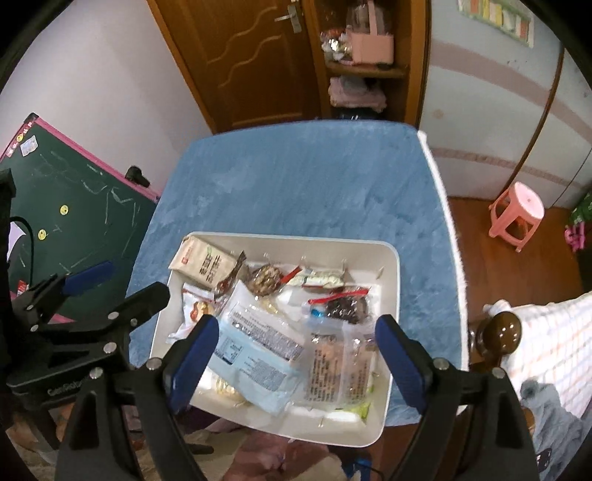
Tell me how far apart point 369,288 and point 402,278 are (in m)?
0.056

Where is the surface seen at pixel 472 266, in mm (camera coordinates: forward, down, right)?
(922, 62, 922)

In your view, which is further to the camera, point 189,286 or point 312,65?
point 312,65

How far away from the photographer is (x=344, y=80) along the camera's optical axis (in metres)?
0.938

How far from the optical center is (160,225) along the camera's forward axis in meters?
0.469

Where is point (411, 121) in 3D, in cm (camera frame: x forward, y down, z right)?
(70.9, -54.1, 46.7)

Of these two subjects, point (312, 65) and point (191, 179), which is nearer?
point (191, 179)

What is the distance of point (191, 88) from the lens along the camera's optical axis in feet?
3.647

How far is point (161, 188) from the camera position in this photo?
1065 mm

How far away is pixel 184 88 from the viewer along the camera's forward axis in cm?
105.6

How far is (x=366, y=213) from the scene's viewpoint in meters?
0.381

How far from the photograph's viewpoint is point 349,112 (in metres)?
0.955

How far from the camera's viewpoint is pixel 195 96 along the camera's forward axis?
3.855 ft

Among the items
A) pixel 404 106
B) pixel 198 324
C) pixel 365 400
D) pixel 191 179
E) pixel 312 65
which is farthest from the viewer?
pixel 312 65

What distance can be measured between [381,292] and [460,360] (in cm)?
17.3

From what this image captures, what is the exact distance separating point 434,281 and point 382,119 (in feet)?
3.342

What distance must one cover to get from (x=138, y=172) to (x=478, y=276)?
5.127ft
